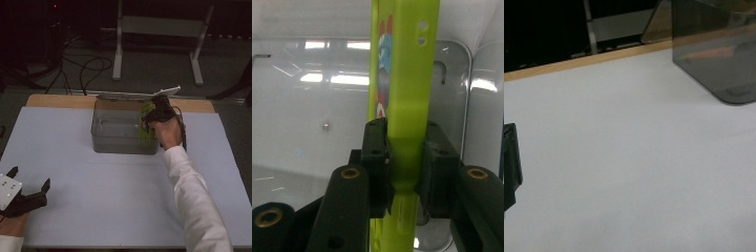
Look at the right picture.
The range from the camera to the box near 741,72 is 269 mm.
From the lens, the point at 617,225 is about 183 mm away.
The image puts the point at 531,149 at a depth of 259 mm.
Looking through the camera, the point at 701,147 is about 242 mm away.
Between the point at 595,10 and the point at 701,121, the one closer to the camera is the point at 701,121.
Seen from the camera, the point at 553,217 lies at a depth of 192 mm.
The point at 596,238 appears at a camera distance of 176 mm.
